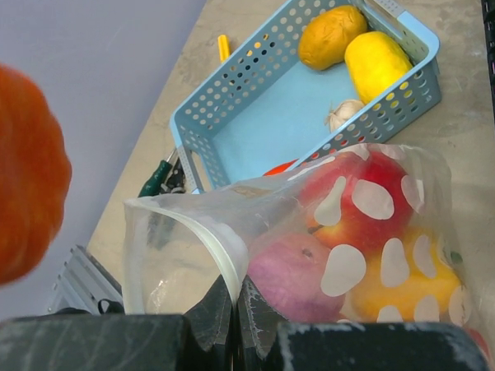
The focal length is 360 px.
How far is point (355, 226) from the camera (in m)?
0.183
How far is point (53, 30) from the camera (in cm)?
58.7
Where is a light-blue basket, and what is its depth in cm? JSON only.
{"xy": [247, 122], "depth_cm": 53.7}
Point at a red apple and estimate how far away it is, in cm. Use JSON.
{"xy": [291, 257], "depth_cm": 15.5}
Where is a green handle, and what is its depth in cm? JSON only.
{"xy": [152, 186], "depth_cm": 60.5}
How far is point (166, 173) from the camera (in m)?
0.610
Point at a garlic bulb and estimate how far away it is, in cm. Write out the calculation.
Pixel: (346, 105)
Edges: (326, 124), (359, 101)
Size in the image = √((359 - 326)² + (124 - 101)²) = 40 px
Real size ≈ 4.5 cm
Depth = focal length · real size / size in the image = 360 · 4.5 / 40 = 40.5 cm
